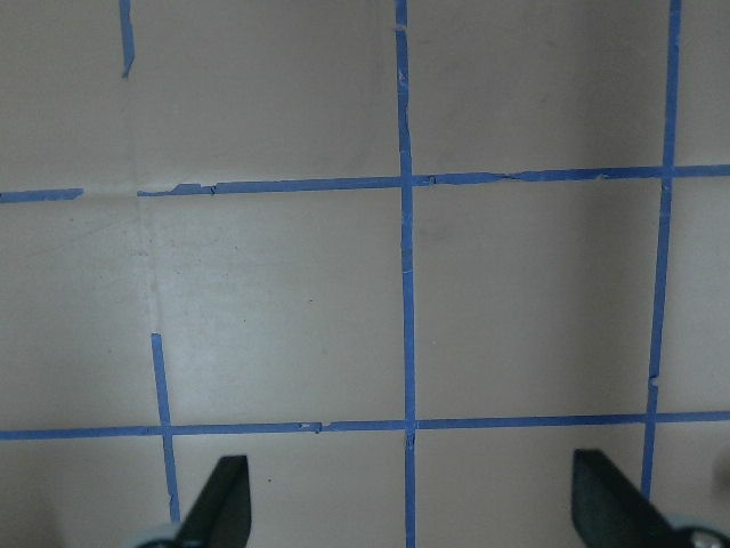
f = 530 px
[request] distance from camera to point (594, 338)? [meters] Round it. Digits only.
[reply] 0.51
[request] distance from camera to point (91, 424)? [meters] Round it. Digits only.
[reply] 0.54
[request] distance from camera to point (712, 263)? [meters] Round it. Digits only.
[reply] 0.50
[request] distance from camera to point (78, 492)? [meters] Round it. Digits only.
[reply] 0.55
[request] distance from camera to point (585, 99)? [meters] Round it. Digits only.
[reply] 0.47
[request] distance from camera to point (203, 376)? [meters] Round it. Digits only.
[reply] 0.53
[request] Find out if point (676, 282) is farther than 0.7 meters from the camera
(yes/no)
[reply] no
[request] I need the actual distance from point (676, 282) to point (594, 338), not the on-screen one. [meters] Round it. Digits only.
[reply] 0.09
